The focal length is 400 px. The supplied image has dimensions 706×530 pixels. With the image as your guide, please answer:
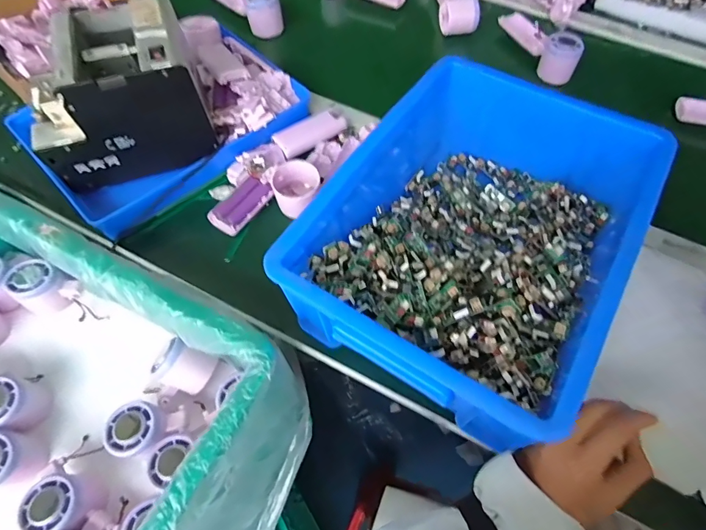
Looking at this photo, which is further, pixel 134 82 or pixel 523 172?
pixel 523 172

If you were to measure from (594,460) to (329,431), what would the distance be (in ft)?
2.716

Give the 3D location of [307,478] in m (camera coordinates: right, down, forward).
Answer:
(-0.106, 0.520, 0.999)

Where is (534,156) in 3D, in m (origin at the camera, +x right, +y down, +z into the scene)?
(0.224, -0.134, 0.480)

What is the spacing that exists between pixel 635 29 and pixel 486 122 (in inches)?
17.56

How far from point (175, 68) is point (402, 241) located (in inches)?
11.44

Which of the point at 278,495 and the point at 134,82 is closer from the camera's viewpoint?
the point at 134,82

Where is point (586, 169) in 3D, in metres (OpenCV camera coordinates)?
(0.265, -0.108, 0.437)

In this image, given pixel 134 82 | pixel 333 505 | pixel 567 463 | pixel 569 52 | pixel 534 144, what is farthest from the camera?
pixel 333 505

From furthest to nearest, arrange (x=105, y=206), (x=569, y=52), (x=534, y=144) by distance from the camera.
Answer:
1. (x=569, y=52)
2. (x=105, y=206)
3. (x=534, y=144)

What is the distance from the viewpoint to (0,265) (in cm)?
55.0

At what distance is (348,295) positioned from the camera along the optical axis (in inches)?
13.40

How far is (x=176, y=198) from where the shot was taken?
523mm

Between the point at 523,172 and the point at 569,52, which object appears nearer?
the point at 523,172

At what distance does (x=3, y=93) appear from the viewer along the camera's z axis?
614 mm

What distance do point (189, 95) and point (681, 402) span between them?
0.634 metres

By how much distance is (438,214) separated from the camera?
470 millimetres

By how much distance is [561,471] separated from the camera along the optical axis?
302mm

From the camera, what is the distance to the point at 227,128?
1.738ft

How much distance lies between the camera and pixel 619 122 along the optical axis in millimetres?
387

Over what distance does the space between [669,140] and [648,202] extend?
0.276ft

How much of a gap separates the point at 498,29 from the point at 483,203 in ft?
1.343

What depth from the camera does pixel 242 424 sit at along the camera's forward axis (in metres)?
0.343
